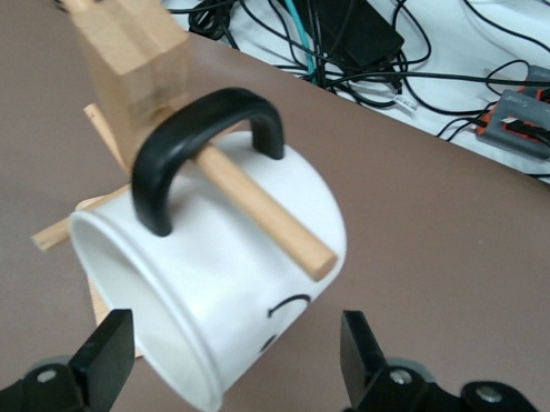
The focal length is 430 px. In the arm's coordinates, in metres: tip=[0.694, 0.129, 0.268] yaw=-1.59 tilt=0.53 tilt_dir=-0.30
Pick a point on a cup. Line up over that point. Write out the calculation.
Cup: pixel (239, 273)
Spot straight below the gripper: (236, 340)
Error right in the image ≈ -0.001 m
Error up in the image ≈ 0.020 m
Image right, in the arm's axes = (cos(yaw), sin(yaw)) = (cos(-1.59), sin(-1.59)) = (-0.019, -1.000)
Image up, in the arm's axes = (-sin(yaw), cos(yaw)) = (1.000, -0.019)
Move = error right × image right + error up × image up = -0.001 × (-0.019, -1.000) + 0.020 × (1.000, -0.019) = (0.020, 0.001) m
Target = tip + move = (0.694, 0.129) + (0.020, 0.001) = (0.714, 0.130) m
Distance to move = √(0.020² + 0.001²) = 0.02002 m
Lined up to begin with (within 0.02 m)? 0.02002 ≥ 0.02, so no
